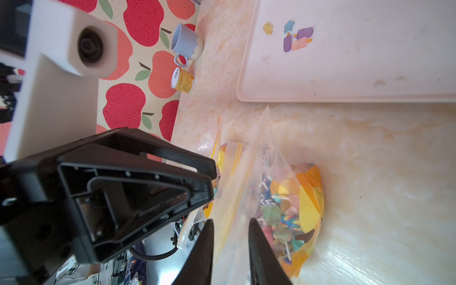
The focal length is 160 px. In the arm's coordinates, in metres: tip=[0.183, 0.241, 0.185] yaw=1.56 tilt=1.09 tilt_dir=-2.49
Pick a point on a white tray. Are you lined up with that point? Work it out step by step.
White tray: pixel (379, 54)
Spot straight below the gripper: (310, 214)
Offset right in the picture ~ 0.079 m
Offset up in the picture ~ 0.170 m
Picture right, in the arm's axes = (cos(yaw), sin(yaw)) = (cos(1.56), sin(1.56)) = (0.011, 1.000)
Picture up, in the arm's axes = (-sin(yaw), cos(yaw)) = (-1.000, 0.011)
Move = offset right * picture right + offset up * picture up = 0.079 * (0.011, 1.000) + 0.170 * (-1.000, 0.011) = (-0.169, 0.081) m
Goal = tip + move = (0.183, 0.241) + (-0.169, 0.081) = (0.014, 0.322) m
Distance to move = sqrt((-0.169)**2 + 0.081**2) = 0.187 m
Lined up (within 0.02 m)? 0.187 >= 0.02, so no
